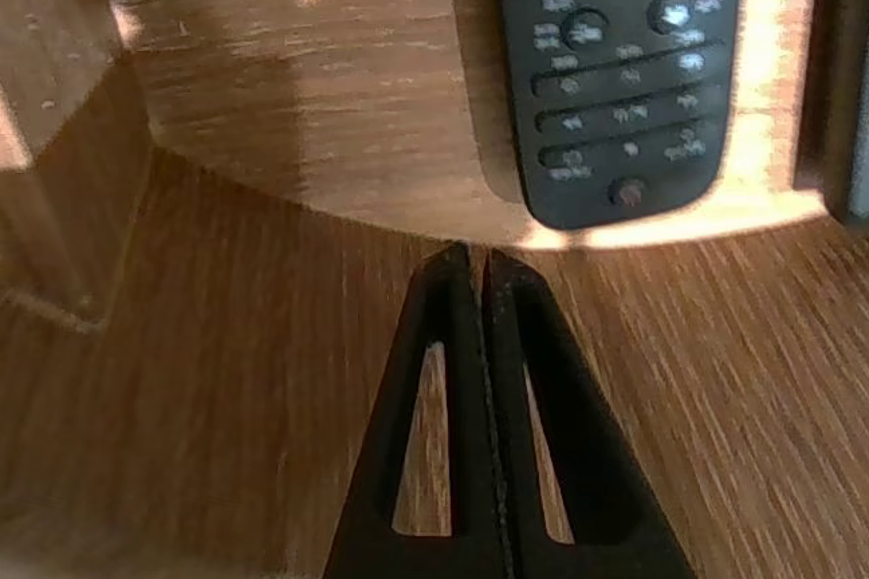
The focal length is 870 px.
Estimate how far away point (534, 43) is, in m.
0.17
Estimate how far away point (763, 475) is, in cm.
16.2
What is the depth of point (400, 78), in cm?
18.4
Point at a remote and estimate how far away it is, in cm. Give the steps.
Pixel: (628, 75)
Edges: (502, 19), (736, 19)
Span in pixels = 736 - 502 = 234 px
Actual span ≈ 4.6 cm
Depth = focal length × actual span / span in pixels = 870 × 4.6 / 234 = 17.1 cm
